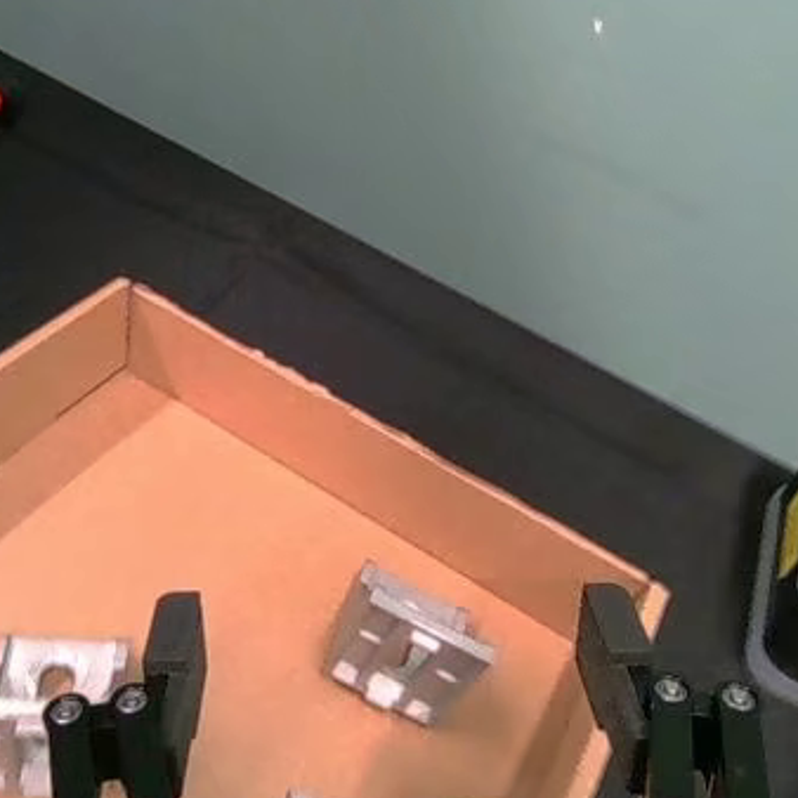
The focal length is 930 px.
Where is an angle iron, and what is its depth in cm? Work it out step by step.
Location: (404, 643)
Edges: (335, 616), (472, 685)
Size in the image = √((472 − 335)² + (685 − 616)²) = 153 px
True size ≈ 4.0 cm
Distance = focal length × true size / size in the image = 930 × 4.0 / 153 = 24.3 cm
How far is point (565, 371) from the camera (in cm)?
38.7
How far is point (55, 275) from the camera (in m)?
0.38
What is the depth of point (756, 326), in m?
0.63
